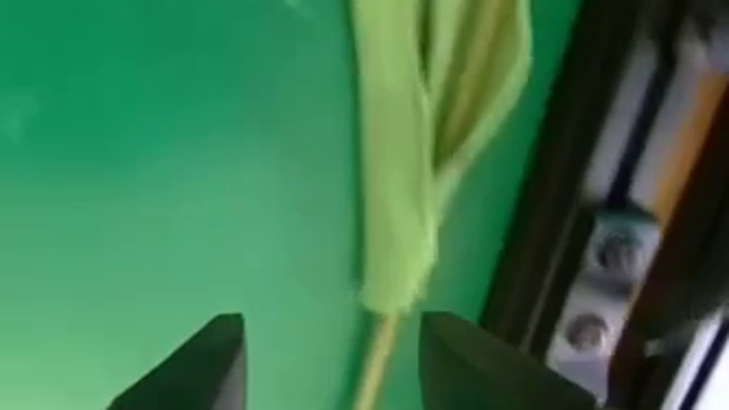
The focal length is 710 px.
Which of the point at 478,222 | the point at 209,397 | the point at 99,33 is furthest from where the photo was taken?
the point at 478,222

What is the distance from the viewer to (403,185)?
0.491ft

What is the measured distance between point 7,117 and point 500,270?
4.64 inches

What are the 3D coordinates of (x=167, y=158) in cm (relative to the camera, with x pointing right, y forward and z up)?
(-3.9, 13.6, 0.9)

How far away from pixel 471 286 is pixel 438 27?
0.069 m

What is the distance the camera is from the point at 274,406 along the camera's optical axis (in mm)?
175

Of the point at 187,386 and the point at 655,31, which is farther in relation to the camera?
the point at 655,31

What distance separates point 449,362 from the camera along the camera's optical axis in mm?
96

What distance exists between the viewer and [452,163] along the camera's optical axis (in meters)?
0.151

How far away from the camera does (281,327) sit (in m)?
0.166

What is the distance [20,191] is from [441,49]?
8.5 centimetres

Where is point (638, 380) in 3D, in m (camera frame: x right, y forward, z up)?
(0.067, 0.183, -0.043)

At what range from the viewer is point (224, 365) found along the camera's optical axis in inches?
3.13

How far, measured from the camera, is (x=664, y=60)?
14.9cm

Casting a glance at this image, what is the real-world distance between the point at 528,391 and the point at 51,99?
0.310 ft

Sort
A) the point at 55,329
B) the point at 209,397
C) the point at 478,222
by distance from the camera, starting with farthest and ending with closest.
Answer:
the point at 478,222 > the point at 55,329 > the point at 209,397

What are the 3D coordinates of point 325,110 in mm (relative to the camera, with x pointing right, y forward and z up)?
(-8, 145, 19)

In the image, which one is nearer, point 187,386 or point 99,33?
point 187,386

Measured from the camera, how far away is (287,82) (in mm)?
138

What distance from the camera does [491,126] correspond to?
0.152m

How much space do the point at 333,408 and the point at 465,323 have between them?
96 mm

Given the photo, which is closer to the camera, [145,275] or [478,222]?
[145,275]

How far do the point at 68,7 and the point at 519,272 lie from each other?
0.379 ft
